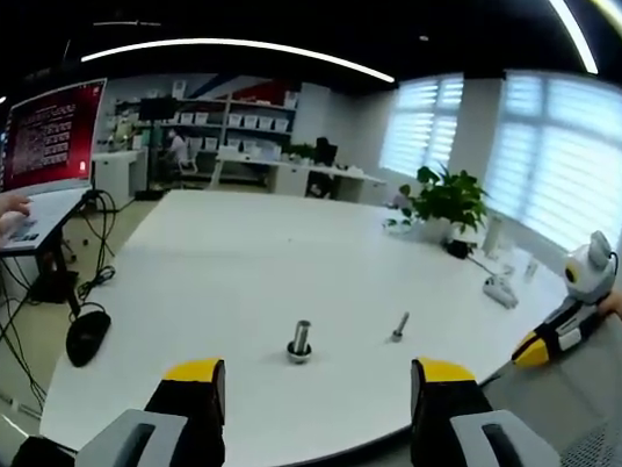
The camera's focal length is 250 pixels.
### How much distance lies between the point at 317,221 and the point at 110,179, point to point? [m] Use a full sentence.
The point at 110,179 lies at a distance from the point at 317,221 of about 3.425 m.

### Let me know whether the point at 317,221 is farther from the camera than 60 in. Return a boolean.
False

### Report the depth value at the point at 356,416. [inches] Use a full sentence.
The z-distance from the camera to the point at 356,416 is 9.6 in.

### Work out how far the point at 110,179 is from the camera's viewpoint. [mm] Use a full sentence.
Along the camera's viewing axis, the point at 110,179 is 2601 mm out.

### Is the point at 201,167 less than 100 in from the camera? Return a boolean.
False

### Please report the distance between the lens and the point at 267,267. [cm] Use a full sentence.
The range from the camera to the point at 267,267 is 57.0 cm.

